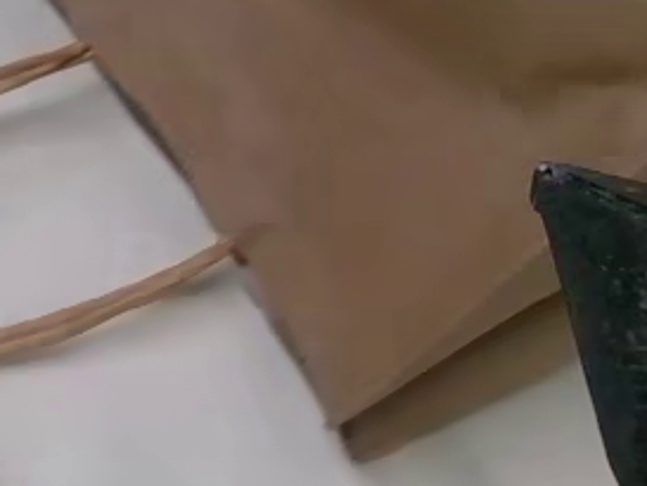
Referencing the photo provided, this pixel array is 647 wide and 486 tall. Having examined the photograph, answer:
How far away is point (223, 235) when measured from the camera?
240 mm

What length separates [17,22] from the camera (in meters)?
0.280

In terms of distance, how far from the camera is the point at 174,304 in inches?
9.22

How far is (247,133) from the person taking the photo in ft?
0.808

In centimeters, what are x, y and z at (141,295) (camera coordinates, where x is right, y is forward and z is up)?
(-4.5, 23.1, -1.3)

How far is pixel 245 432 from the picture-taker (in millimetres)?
220

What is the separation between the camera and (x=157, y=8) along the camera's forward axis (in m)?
0.265

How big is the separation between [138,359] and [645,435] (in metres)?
0.157

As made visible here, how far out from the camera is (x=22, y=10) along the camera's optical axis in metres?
0.283

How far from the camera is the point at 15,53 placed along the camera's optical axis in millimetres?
274

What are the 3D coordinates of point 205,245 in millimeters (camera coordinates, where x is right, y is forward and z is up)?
(-31, 243, 0)

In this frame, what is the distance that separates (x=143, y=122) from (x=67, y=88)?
0.027 meters

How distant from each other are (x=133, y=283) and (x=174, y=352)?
0.068 feet

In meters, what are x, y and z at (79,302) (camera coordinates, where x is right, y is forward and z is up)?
(-0.061, 0.232, -0.015)

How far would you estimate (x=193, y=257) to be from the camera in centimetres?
23.5
